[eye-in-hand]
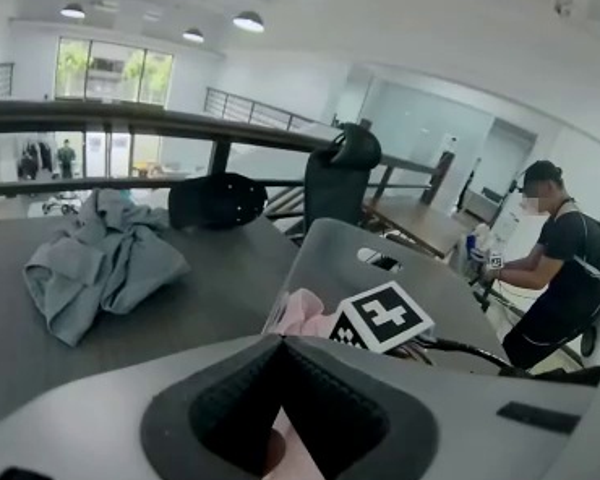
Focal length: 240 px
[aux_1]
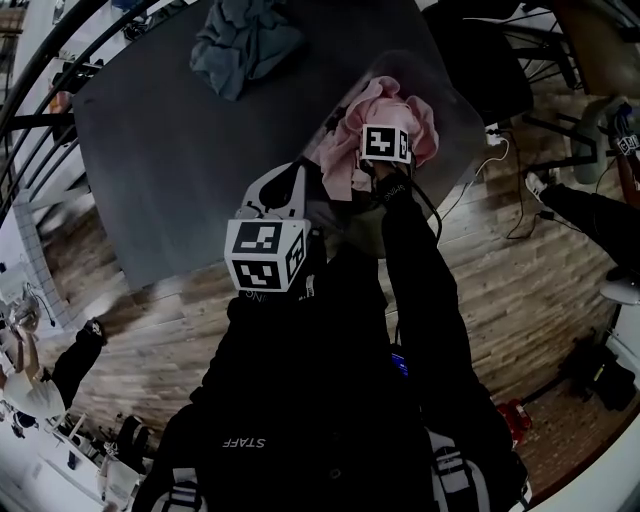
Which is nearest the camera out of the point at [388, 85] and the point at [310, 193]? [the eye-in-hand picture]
The point at [310, 193].

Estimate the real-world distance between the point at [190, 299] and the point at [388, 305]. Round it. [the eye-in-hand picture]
35 centimeters.

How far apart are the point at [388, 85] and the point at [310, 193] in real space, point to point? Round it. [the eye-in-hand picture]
515 centimeters.

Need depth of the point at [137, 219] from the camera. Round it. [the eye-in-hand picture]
41 centimeters.

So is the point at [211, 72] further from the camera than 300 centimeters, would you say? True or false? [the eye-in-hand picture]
True.

